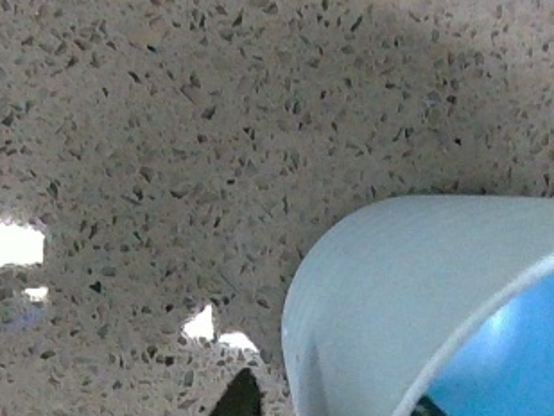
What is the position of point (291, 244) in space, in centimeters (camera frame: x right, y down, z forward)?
(0.3, 0.8, 15.6)

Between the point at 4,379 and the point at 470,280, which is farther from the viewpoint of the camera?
the point at 4,379

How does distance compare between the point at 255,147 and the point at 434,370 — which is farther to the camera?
the point at 255,147

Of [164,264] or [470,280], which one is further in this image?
[164,264]

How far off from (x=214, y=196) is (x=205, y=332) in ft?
0.098

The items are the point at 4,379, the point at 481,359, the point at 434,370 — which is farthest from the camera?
the point at 481,359

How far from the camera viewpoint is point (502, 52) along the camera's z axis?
0.162 meters

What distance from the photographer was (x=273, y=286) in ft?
0.513

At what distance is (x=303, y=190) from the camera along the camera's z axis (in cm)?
15.5

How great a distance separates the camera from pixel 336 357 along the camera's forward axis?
100 mm

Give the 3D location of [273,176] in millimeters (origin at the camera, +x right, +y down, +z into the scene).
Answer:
(-1, -6, 153)

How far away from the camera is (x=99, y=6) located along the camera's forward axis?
141mm

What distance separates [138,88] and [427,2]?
6.4cm

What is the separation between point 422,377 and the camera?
0.074m

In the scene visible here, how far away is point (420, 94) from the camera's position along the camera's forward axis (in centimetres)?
15.8

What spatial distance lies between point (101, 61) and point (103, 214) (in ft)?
0.099

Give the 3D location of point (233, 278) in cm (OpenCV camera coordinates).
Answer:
(-0.9, 1.5, 15.4)

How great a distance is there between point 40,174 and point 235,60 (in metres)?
0.046

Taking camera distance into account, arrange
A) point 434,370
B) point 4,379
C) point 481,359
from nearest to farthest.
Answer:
point 434,370 → point 4,379 → point 481,359

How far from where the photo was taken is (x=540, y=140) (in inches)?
6.56

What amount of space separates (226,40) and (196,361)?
68mm

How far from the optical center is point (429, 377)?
7.4 cm
